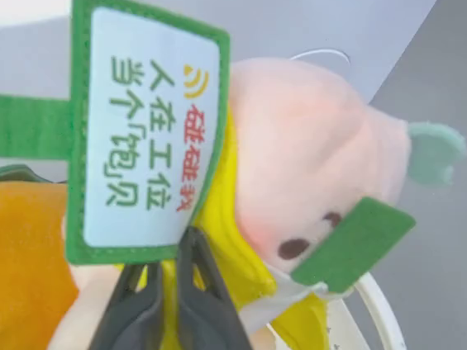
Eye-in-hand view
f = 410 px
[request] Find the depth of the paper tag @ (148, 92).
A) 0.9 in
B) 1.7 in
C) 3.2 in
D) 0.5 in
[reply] C) 3.2 in
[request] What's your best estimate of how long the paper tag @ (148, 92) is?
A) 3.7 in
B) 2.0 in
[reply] B) 2.0 in
